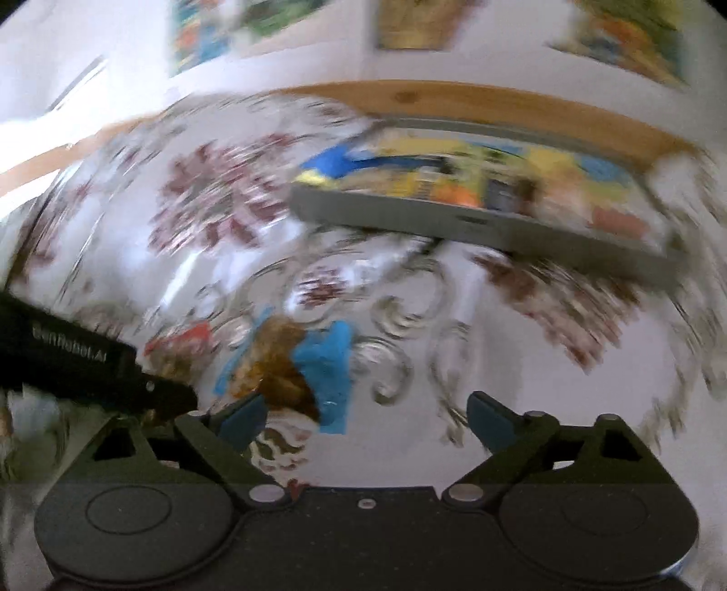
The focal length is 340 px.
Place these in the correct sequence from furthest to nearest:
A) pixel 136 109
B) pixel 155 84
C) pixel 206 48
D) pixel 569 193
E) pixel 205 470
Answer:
pixel 136 109 → pixel 155 84 → pixel 206 48 → pixel 569 193 → pixel 205 470

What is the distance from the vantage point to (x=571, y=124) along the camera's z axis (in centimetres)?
33.9

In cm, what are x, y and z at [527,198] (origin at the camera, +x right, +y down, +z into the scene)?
(14.4, -10.3, 26.9)

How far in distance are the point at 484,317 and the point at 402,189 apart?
0.155 m

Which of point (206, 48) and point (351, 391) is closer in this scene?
point (351, 391)

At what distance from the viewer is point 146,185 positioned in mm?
279

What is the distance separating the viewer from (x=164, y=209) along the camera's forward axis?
283 mm

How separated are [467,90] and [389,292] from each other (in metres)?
0.346

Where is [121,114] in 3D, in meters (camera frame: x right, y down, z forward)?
(-0.792, -0.641, 0.737)

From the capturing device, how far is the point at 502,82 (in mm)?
397

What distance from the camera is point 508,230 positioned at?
231mm

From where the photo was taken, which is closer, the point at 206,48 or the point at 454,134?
the point at 454,134

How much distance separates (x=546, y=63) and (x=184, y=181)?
1.699 feet

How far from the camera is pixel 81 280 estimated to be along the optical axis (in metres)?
0.204

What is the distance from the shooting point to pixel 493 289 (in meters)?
0.225

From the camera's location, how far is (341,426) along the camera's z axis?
0.190 meters

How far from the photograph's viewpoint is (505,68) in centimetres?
38.3

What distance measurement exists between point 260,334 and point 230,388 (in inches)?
1.66

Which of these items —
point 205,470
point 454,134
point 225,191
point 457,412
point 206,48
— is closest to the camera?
point 205,470

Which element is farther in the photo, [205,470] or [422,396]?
[422,396]

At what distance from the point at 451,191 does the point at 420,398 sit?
0.529ft

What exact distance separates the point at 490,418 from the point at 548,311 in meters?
0.127

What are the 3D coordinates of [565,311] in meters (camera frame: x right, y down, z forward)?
(0.130, -0.001, 0.196)
